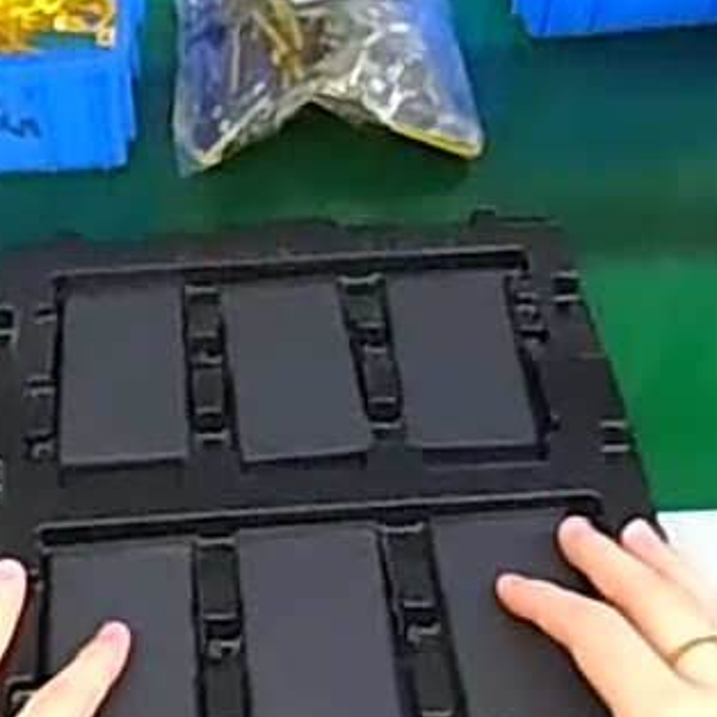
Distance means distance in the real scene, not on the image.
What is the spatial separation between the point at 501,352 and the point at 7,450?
0.177 m

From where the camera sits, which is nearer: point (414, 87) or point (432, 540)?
point (432, 540)

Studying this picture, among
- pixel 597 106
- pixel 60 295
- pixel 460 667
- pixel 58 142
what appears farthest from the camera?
pixel 597 106

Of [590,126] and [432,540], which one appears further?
[590,126]

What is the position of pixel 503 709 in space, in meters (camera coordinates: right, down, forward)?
(0.041, 0.099, 0.403)

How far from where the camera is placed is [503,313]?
525 millimetres

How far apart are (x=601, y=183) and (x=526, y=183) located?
39 millimetres

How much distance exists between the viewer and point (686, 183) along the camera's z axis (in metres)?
0.757

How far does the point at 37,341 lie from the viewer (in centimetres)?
50.5

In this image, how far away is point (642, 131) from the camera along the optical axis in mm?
748

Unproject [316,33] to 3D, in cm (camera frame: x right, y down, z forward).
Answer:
(-1.9, -14.2, 62.1)

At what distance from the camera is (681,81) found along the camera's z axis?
0.736m

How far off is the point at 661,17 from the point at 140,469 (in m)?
0.374

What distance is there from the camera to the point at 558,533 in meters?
0.439

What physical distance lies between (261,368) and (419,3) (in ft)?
0.734

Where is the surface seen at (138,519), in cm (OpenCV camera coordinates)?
(-7.1, 5.2, 45.1)

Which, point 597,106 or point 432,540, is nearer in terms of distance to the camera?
point 432,540

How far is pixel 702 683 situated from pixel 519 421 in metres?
0.129

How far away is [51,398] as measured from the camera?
488 mm

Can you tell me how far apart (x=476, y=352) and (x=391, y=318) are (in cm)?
3.5

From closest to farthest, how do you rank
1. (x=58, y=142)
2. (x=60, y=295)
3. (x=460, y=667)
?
(x=460, y=667) < (x=60, y=295) < (x=58, y=142)

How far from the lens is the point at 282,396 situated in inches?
19.39

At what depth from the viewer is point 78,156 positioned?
2.001 ft
